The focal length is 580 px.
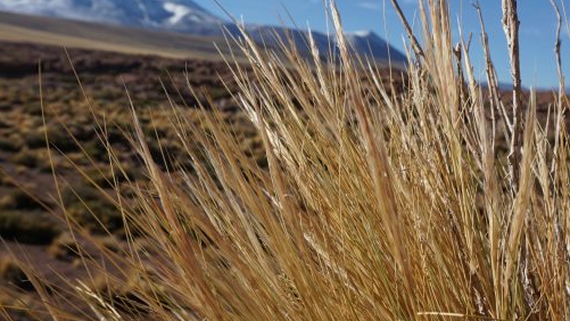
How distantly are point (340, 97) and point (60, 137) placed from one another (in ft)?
38.1

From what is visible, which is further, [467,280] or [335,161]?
[335,161]

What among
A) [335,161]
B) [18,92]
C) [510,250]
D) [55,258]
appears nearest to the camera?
[510,250]

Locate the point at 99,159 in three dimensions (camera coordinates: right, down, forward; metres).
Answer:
(-3.01, -0.04, 10.22)

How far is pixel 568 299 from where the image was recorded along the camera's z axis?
31.1 inches

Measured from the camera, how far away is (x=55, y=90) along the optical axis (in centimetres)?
2077

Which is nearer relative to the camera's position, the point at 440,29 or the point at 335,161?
the point at 440,29

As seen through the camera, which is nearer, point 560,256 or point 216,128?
point 560,256

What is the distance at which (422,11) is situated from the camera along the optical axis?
757mm

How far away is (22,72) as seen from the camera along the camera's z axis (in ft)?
94.1

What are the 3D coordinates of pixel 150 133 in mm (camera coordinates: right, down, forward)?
(-2494, -540, 11520)

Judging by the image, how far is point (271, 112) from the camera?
98 cm

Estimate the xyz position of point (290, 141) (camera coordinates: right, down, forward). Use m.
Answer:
(0.01, -0.03, 0.96)

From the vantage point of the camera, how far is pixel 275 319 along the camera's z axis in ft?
2.63

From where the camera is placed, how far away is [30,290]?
219 inches

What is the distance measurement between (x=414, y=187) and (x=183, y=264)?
0.33 metres

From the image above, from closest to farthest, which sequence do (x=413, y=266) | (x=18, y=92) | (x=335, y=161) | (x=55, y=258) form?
1. (x=413, y=266)
2. (x=335, y=161)
3. (x=55, y=258)
4. (x=18, y=92)

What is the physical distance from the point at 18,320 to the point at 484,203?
4.69 meters

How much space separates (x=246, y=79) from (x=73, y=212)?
630 centimetres

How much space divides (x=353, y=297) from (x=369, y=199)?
15cm

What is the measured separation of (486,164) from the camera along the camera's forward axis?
24.0 inches

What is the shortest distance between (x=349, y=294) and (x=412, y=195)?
163mm

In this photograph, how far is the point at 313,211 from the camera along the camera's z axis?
99cm
